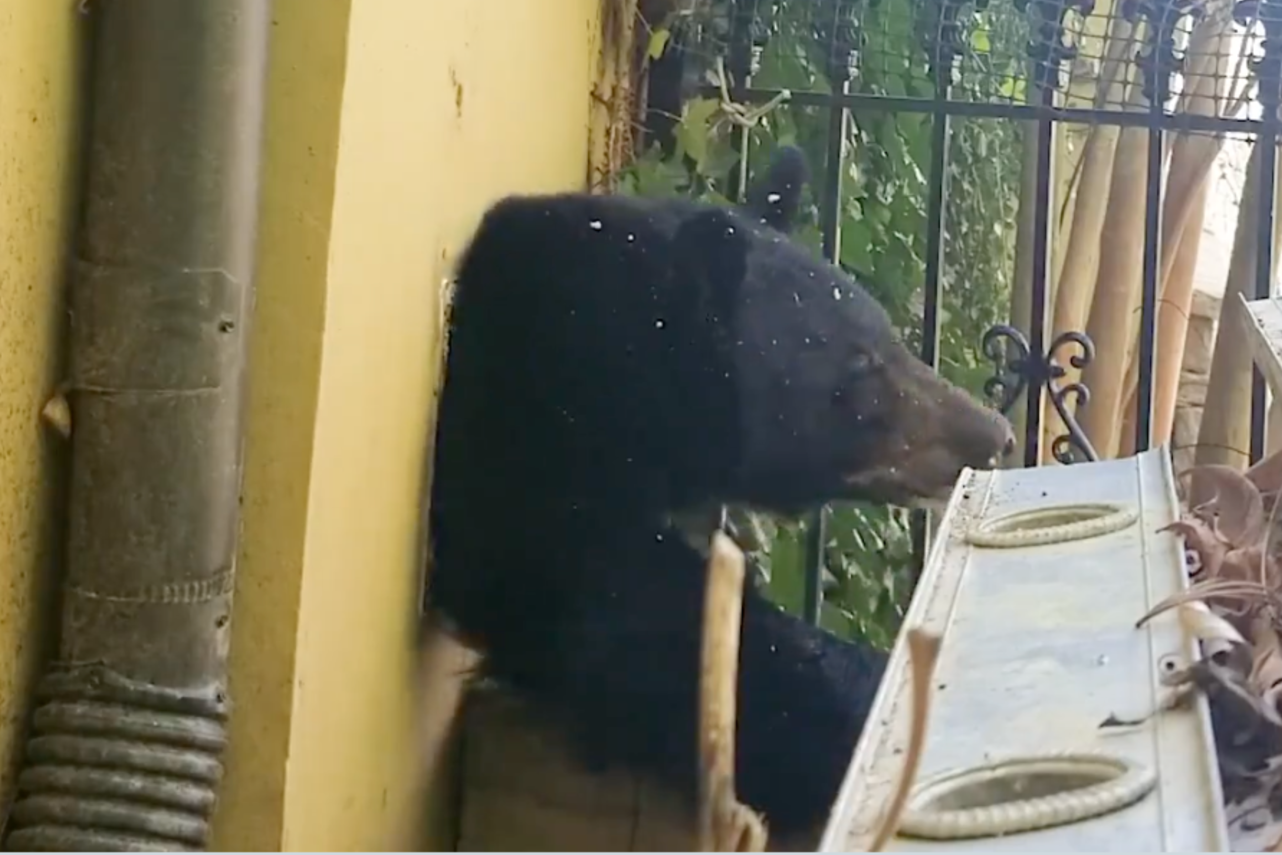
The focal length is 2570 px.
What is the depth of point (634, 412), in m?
2.869
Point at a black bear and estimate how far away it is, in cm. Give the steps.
Location: (654, 436)
Edges: (649, 200), (690, 790)
Apparent size = √((690 - 649)² + (790 - 200)²) = 591 px
Physical size ≈ 65.9 cm
Depth = focal length · physical size / apparent size = 2570 · 65.9 / 591 = 286.6 cm
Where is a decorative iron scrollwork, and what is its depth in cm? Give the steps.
Location: (1040, 376)
Edges: (996, 326), (1098, 459)
Apparent size = √((1098 - 996)² + (459 - 326)²) = 168 px
Physical size ≈ 23.6 cm
Depth = focal length · physical size / apparent size = 2570 · 23.6 / 168 = 361.0 cm
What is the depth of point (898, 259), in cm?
436.5
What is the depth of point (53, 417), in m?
2.237
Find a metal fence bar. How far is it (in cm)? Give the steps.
Location: (1153, 219)
Edges: (1141, 450), (1160, 12)
Apparent size = √((1160 - 1141)² + (450 - 12)²) = 438 px
Physical size ≈ 61.3 cm
Depth = focal length · physical size / apparent size = 2570 · 61.3 / 438 = 359.7 cm
